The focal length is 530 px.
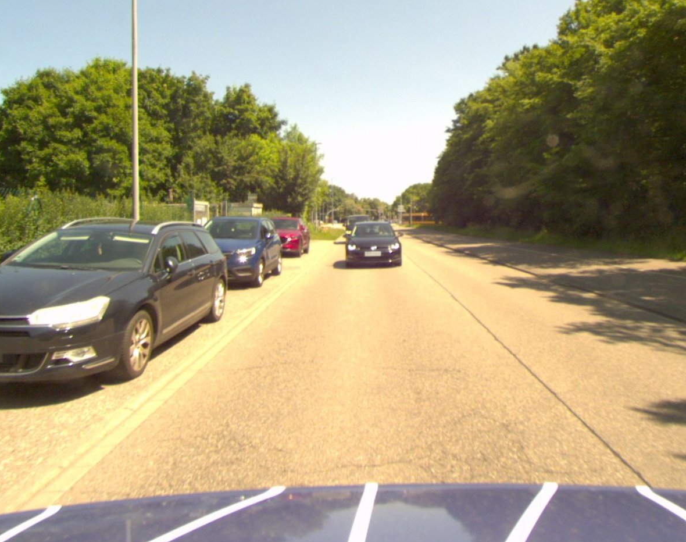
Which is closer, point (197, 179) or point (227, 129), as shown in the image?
point (197, 179)

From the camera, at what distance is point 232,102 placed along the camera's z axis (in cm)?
4779

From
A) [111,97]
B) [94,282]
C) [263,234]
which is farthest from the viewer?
[111,97]

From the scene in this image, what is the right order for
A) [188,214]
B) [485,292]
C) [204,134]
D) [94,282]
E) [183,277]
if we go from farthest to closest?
[204,134] → [188,214] → [485,292] → [183,277] → [94,282]

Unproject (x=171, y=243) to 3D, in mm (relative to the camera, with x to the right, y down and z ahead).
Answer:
(-2163, -369, 6839)

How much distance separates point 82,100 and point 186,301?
36855 mm

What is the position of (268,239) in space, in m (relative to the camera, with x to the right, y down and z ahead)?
(-1.72, -0.76, 12.54)

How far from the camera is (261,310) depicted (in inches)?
393

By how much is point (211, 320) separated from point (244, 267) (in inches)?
139

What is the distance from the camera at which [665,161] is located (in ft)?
74.3

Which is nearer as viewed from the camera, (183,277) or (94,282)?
(94,282)

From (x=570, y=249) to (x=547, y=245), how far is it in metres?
3.66

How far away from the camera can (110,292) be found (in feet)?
17.0

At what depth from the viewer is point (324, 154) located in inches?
2012

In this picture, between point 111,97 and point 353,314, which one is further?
point 111,97

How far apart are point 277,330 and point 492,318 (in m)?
3.34

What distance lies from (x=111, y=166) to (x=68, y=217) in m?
28.4

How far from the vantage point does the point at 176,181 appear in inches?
1697

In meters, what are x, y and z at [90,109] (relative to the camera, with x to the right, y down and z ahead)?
(-17.03, -11.00, 36.04)

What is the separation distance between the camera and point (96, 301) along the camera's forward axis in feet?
16.7

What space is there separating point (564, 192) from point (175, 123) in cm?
3289

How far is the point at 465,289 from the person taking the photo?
11.7 metres

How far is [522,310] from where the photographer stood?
909 cm
